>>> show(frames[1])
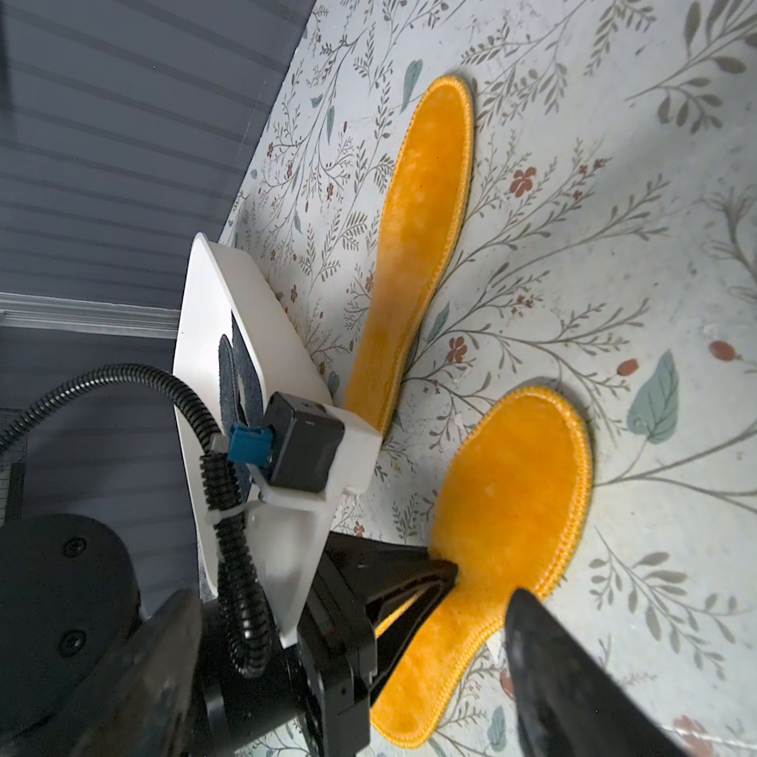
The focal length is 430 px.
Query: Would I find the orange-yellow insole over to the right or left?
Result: Right
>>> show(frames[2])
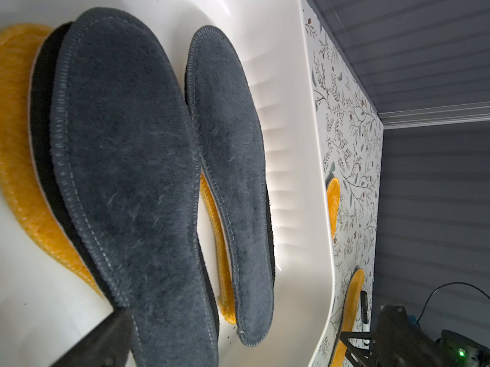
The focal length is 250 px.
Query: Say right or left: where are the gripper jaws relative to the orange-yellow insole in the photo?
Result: Right
